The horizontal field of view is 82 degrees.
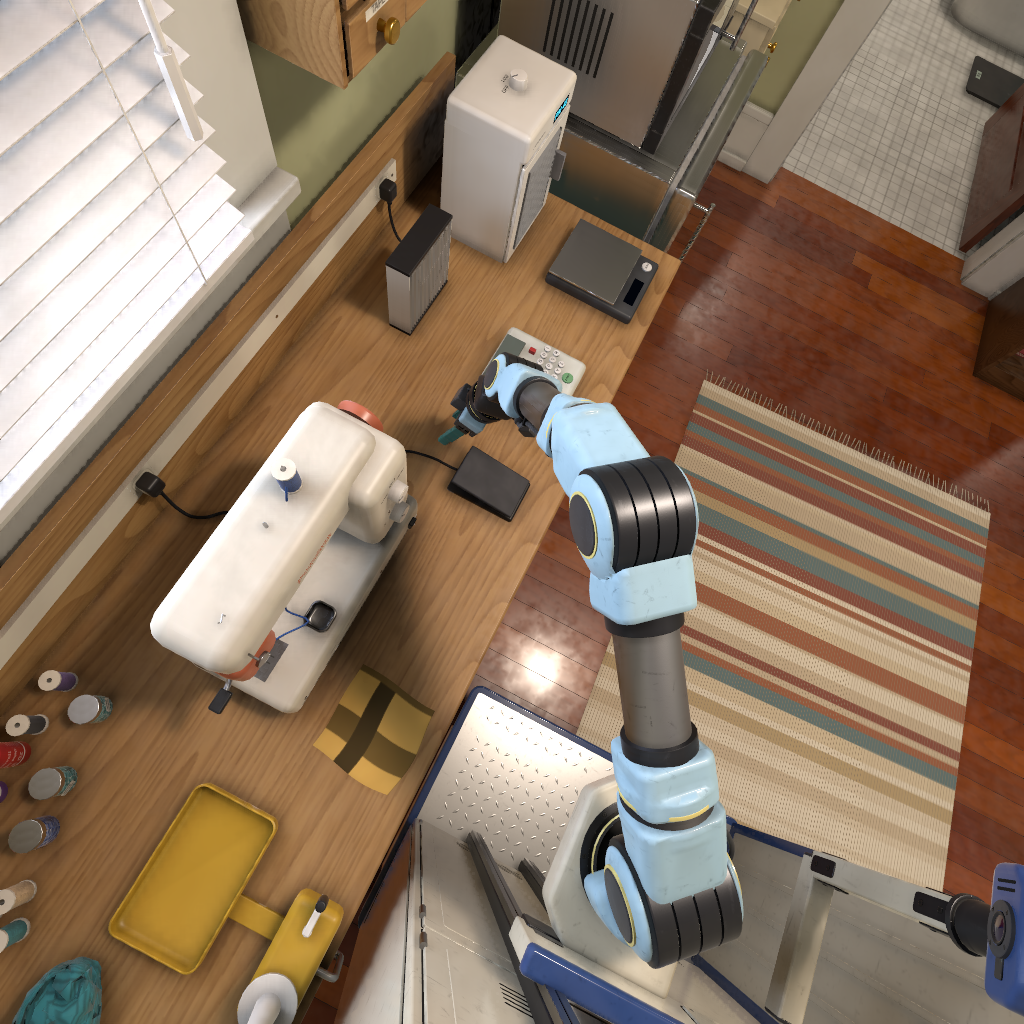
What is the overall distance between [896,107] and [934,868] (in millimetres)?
3220

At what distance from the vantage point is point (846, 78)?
2833 millimetres

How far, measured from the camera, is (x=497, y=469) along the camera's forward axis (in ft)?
3.442

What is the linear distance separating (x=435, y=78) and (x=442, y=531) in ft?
2.810

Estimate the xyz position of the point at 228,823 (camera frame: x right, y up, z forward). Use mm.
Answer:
(-406, -446, 847)

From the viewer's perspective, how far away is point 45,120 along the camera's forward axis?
54.9 cm

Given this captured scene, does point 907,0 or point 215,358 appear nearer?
point 215,358

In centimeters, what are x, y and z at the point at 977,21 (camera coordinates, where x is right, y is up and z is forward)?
(242.2, 255.3, 307.9)

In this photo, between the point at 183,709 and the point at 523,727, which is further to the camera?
the point at 523,727

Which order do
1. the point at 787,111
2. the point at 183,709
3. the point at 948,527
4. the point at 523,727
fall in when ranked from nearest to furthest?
the point at 183,709, the point at 523,727, the point at 948,527, the point at 787,111

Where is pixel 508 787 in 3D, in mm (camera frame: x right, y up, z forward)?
(-9, -682, 1465)

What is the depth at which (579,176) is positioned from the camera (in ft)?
4.375

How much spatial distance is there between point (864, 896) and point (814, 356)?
2.036 m

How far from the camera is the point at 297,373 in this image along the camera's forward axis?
3.571 ft

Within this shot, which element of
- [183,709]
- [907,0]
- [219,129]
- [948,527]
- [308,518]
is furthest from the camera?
[907,0]

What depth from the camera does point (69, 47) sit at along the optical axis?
1.741 ft

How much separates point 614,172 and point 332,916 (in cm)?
144.8

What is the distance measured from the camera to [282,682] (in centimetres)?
85.5

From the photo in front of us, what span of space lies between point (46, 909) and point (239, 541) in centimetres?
58.3

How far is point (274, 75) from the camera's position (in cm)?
85.4

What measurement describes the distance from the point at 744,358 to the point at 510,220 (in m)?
1.380

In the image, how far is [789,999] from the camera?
0.711 meters

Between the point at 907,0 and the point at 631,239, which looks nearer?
the point at 631,239
